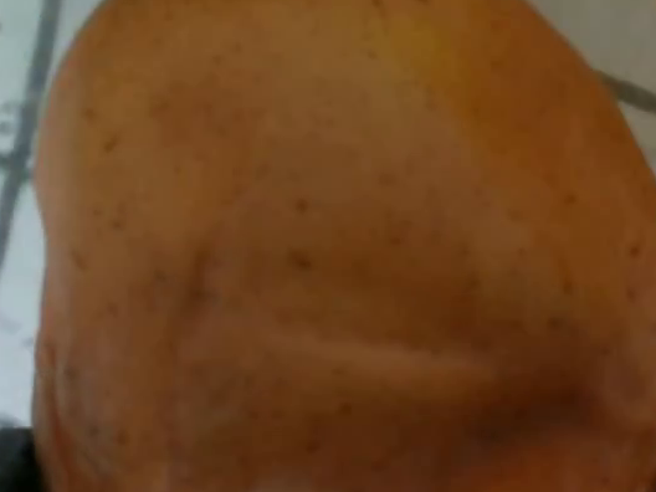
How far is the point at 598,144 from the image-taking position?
9.4 centimetres

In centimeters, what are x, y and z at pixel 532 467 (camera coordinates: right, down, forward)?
(1.6, 1.7, 8.9)

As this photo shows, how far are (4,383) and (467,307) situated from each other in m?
0.092

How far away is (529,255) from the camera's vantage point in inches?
3.43

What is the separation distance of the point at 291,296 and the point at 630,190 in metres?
0.031

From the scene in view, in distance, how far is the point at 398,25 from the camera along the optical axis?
0.088 m

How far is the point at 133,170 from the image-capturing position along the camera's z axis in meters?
0.088

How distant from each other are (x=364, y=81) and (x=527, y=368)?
0.026 meters

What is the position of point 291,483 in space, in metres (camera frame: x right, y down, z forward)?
(-0.003, 0.018, 0.085)

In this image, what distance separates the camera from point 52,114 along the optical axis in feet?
0.324

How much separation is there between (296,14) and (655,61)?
57mm

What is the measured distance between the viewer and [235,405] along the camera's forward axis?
0.085 m

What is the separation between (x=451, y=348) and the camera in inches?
3.40

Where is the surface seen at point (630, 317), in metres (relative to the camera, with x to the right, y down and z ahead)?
(0.024, 0.006, 0.092)

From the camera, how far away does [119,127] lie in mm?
90

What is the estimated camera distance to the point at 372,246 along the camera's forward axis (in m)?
0.085

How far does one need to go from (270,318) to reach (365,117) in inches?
0.67

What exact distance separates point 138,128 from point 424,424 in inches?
1.26
